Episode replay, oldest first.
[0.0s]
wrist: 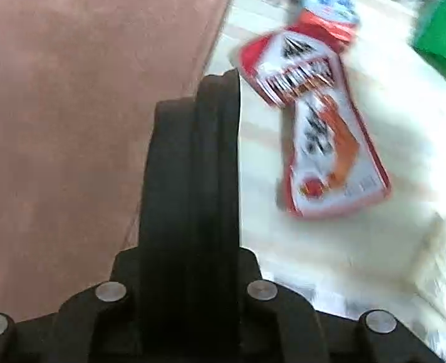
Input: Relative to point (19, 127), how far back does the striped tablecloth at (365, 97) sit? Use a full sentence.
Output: With point (19, 127) set to zero depth, the striped tablecloth at (365, 97) sits at 2.0 inches.
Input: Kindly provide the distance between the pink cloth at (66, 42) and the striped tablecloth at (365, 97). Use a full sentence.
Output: The segment joining the pink cloth at (66, 42) and the striped tablecloth at (365, 97) has a length of 11.6 inches.
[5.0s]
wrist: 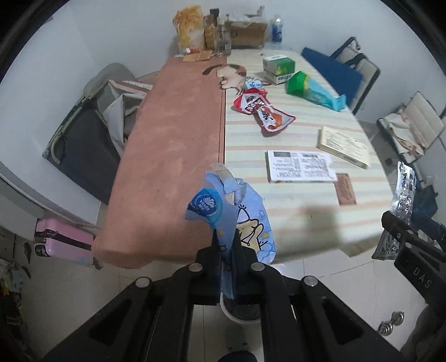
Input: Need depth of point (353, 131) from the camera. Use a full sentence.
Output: Seen from the camera, point (353, 131) lies at a depth of 14.9 inches.
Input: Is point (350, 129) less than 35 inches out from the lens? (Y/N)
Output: Y
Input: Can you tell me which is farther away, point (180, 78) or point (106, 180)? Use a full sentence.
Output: Comparing point (106, 180) and point (180, 78), the more distant object is point (106, 180).
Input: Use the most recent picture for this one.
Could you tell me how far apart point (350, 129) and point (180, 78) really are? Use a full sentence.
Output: The actual distance between point (350, 129) and point (180, 78) is close to 25.5 inches.
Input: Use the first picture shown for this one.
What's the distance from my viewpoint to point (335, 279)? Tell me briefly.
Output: Point (335, 279) appears at a camera distance of 12.5 inches.
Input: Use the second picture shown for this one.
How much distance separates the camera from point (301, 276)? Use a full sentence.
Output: From where the picture was taken, point (301, 276) is about 33.2 inches away.
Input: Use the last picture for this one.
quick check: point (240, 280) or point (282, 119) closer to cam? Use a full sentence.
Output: Between point (240, 280) and point (282, 119), the one that comes first in depth is point (240, 280).
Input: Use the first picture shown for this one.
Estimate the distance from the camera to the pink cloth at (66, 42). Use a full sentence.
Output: From the lens, the pink cloth at (66, 42) is about 12.8 inches away.
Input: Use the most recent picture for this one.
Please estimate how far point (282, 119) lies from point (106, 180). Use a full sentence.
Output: The real-world distance between point (282, 119) and point (106, 180) is approximately 44.8 inches.
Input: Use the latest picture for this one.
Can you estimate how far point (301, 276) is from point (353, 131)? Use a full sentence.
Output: Measured in 3D, the distance from point (353, 131) to point (301, 276) is 32.8 inches.
